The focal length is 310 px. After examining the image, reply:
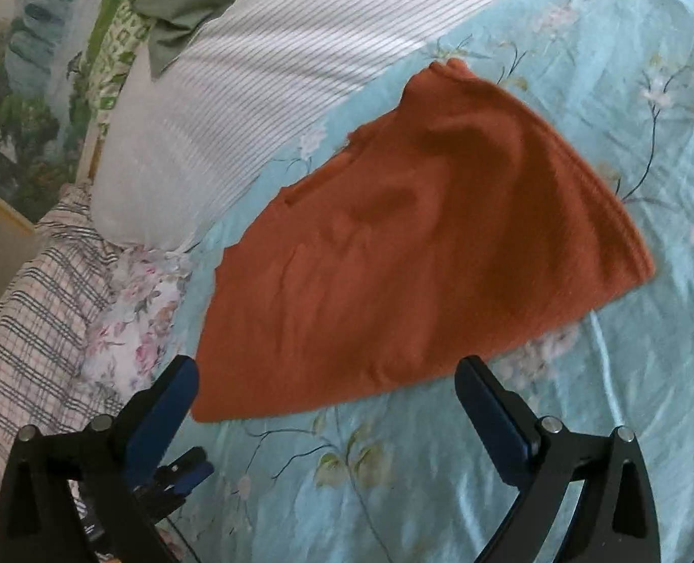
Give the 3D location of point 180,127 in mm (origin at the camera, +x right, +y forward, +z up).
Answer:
(-297, 453, 277)

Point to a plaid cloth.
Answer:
[36, 319]

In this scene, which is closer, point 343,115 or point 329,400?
point 329,400

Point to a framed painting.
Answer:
[20, 87]

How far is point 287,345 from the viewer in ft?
0.94

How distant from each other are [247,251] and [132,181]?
1.245 feet

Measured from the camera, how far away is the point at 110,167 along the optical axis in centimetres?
53.0

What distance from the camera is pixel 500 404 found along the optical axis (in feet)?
0.26

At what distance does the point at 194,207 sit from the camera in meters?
0.61

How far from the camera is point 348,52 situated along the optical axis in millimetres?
370

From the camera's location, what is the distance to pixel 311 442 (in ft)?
0.77

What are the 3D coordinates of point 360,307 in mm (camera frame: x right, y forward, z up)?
(11, 249, -21)

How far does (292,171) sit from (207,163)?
19.3cm

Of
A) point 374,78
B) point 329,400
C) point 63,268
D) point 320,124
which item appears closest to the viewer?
point 329,400

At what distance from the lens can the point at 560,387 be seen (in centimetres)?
11.5

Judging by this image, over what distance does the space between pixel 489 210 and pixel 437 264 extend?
50 mm

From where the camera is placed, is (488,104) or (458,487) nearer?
(458,487)

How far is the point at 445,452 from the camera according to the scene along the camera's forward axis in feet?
0.48

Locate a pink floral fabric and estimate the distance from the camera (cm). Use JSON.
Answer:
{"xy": [137, 319], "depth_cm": 62.4}

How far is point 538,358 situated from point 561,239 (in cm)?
6.2
